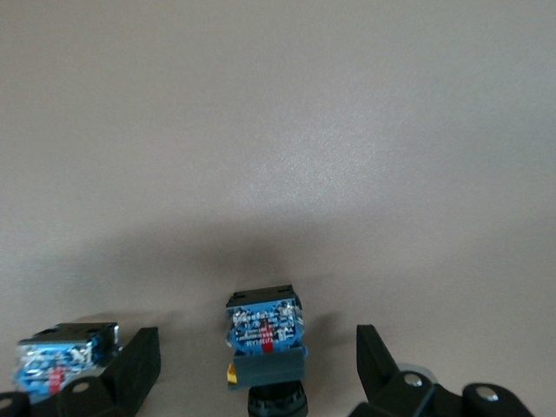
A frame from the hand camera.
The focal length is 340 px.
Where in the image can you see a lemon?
I don't see the lemon anywhere in the frame.
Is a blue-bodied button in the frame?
Yes.
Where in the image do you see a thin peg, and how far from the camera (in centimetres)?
There isn't a thin peg in this view.
